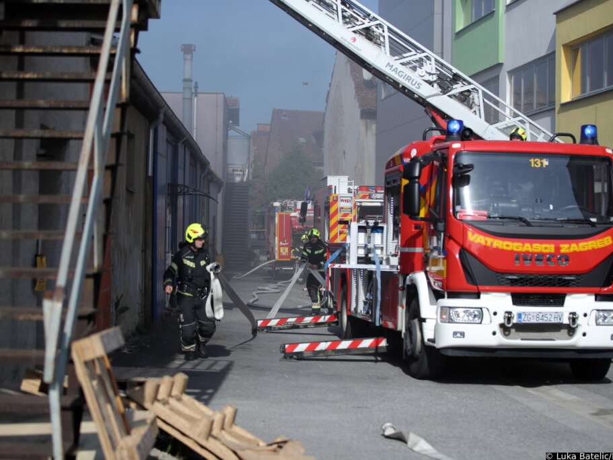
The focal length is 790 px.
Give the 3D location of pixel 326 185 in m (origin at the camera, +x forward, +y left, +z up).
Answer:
(21.83, -0.56, 1.23)

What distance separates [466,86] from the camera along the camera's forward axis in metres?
14.2

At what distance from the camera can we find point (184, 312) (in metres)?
10.4

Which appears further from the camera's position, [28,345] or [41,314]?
[28,345]

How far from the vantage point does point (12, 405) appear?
4291mm

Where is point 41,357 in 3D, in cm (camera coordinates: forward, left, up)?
(423, 143, -68)

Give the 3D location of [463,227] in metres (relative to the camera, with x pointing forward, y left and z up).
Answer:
(8.39, -1.67, 0.02)

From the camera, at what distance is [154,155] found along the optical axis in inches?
621

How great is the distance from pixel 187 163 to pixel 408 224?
13.9 meters

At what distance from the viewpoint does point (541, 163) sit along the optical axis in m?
8.77

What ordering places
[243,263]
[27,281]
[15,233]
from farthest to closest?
1. [243,263]
2. [27,281]
3. [15,233]

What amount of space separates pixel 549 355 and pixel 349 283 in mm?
4689

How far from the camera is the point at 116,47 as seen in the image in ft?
19.6

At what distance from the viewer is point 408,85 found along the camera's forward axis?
1411cm

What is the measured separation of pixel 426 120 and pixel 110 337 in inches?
967

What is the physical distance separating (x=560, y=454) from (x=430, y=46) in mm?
23257

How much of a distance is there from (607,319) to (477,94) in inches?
259

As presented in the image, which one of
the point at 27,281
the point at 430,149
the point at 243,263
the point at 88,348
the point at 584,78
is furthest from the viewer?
the point at 243,263

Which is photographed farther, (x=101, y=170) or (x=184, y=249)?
(x=184, y=249)

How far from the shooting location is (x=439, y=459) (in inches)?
217

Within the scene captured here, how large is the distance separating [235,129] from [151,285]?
43.5 meters

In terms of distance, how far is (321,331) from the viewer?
1488 cm

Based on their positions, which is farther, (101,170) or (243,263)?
(243,263)
